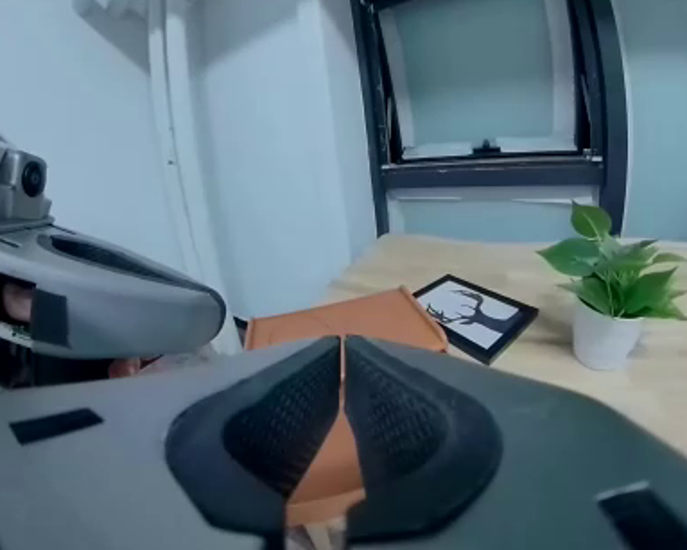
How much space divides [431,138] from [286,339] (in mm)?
1144

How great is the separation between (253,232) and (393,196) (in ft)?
2.292

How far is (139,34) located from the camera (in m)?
0.914

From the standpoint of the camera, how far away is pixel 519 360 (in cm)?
35.4

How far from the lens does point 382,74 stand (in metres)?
0.930

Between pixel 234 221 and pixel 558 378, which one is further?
pixel 234 221

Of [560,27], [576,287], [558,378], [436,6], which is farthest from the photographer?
[436,6]

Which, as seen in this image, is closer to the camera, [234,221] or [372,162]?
[372,162]

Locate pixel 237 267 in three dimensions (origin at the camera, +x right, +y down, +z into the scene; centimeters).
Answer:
(-59.8, -2.6, 149.8)

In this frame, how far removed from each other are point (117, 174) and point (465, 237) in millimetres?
1769

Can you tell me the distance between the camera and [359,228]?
105.8cm

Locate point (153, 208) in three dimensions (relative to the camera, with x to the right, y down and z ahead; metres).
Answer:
(-1.091, -0.328, 1.331)

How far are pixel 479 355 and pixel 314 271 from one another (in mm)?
883

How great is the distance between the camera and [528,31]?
2.160ft

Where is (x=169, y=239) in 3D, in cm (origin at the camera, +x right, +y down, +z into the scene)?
(-104.0, -17.2, 145.8)

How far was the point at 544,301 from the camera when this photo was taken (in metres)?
0.444

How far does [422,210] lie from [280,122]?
2.360ft

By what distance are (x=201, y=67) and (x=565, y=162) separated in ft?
5.548

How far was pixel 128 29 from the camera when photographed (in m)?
0.854

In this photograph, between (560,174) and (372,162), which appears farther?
(372,162)

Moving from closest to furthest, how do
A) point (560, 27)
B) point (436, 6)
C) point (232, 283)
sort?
point (560, 27), point (436, 6), point (232, 283)

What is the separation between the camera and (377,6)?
2.479 ft

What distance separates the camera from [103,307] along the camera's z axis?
0.249 ft
